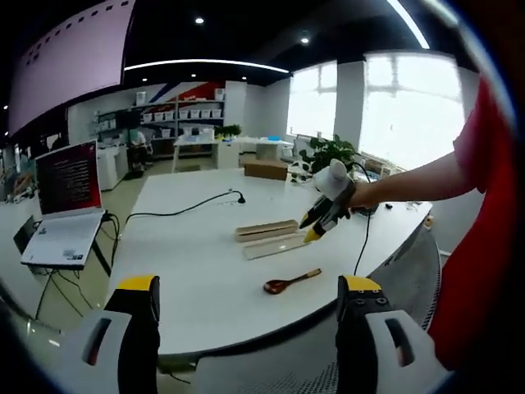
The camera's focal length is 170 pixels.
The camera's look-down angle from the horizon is 24°.
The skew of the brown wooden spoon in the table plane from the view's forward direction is 69°.
